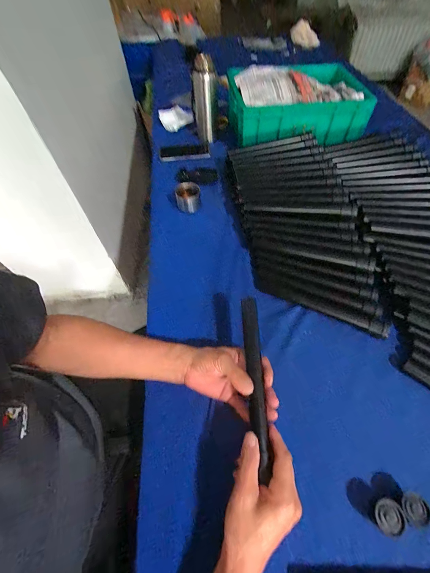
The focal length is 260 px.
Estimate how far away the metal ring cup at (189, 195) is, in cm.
66.3
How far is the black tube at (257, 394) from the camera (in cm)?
39.6
